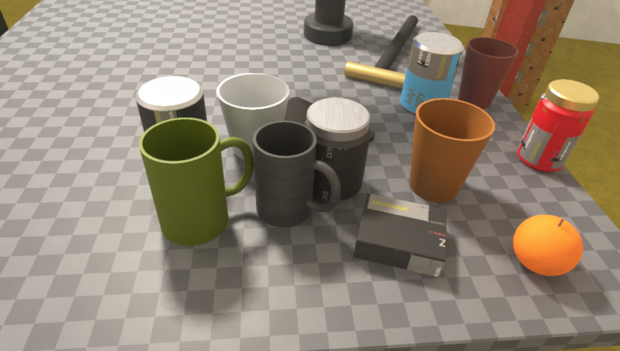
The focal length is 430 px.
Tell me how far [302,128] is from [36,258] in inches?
11.89

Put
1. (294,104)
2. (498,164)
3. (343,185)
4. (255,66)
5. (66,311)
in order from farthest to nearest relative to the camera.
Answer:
(255,66)
(294,104)
(498,164)
(343,185)
(66,311)

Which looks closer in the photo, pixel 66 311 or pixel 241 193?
pixel 66 311

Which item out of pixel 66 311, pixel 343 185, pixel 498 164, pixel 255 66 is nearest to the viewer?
pixel 66 311

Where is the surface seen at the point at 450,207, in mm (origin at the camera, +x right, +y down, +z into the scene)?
(170, 39, 517)

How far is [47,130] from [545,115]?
2.192ft

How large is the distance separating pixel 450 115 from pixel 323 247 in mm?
226

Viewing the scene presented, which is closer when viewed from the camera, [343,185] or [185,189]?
[185,189]

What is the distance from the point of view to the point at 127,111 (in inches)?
25.30

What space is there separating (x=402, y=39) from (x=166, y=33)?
0.477 m

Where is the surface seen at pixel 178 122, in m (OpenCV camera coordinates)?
(-0.134, -0.054, 0.435)

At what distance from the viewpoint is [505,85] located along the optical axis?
201.6 centimetres

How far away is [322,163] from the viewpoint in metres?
0.431

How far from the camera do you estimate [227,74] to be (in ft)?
2.450

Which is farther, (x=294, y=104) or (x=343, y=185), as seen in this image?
(x=294, y=104)

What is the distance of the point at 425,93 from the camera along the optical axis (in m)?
0.642

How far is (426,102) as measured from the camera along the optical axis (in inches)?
19.80

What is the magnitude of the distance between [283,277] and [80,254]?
21.1 centimetres

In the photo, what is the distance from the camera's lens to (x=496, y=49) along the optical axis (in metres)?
0.686

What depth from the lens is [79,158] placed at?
55.4 cm

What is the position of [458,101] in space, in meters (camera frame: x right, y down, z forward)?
(0.178, -0.089, 0.508)

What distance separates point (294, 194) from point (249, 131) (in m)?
0.121

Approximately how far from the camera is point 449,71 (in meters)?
0.619
